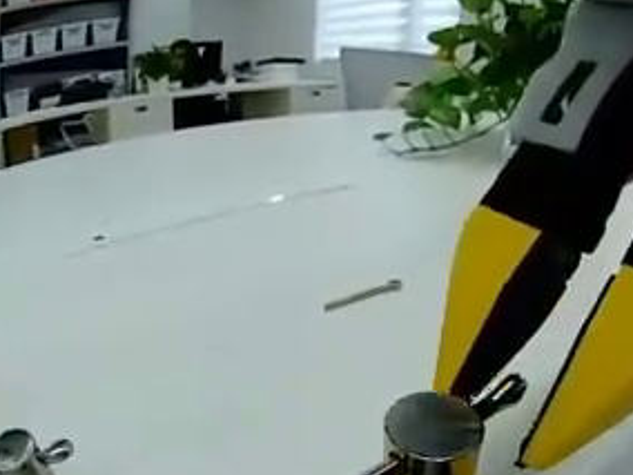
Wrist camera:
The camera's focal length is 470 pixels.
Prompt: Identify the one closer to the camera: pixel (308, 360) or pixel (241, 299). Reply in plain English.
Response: Of pixel (308, 360) and pixel (241, 299), the lower depth value goes to pixel (308, 360).

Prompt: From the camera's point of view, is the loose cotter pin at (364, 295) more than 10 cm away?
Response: yes

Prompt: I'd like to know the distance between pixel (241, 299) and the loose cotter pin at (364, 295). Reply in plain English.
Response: The distance separating pixel (241, 299) and the loose cotter pin at (364, 295) is roughly 7.1 cm.

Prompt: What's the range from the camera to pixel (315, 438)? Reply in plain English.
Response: The z-distance from the camera to pixel (315, 438) is 16.6 cm.

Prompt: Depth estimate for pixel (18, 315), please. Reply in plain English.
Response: Pixel (18, 315) appears at a camera distance of 25.9 cm.

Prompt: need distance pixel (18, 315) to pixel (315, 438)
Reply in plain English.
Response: Measured in 3D, the distance from pixel (18, 315) to pixel (315, 438) is 21.7 cm.

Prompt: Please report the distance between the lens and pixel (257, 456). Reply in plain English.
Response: Along the camera's viewing axis, pixel (257, 456) is 15.8 cm out.

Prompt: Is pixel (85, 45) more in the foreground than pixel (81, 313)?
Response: no

